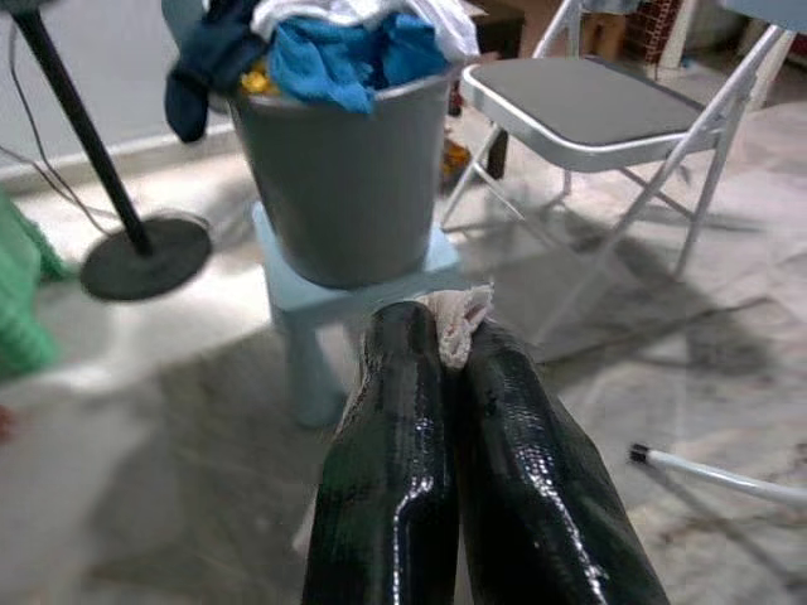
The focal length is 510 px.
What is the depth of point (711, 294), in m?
1.197
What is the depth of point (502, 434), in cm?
6.3
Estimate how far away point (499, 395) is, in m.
0.067
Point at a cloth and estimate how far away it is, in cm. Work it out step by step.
Position in the image: (323, 62)
Opposite edges: (270, 67), (445, 61)
Apparent size = sqrt((445 - 270)^2 + (67 - 61)^2) = 175 px
Real size: about 18.9 cm
Distance = focal length * real size / apparent size = 510 * 18.9 / 175 = 55.1 cm
